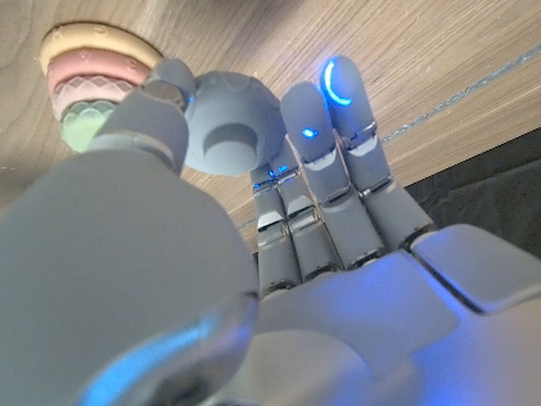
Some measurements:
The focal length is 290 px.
- Need depth of the surface at <409, 84> from the camera. I need it in inches.
- 13 inches
- Tell me the distance from the camera to the surface at <524, 215>. I need it in inches.
- 18 inches
- Estimate depth: the surface at <266, 30>. I need it in inches.
- 10 inches
- Is the surface at <211, 192> nearer than 13 inches to the camera or not? (Y/N)
- N
- Estimate how far from the lens the surface at <22, 68> is. I need it in inches.
- 11 inches
- Depth estimate for the surface at <37, 17>, please. I need it in inches.
- 9 inches
- Please report the distance between the lens and the surface at <424, 158>. I need it in inches.
- 21 inches
- Calculate the distance from the surface at <524, 215> to the surface at <409, 84>. I need it in inches.
- 15 inches
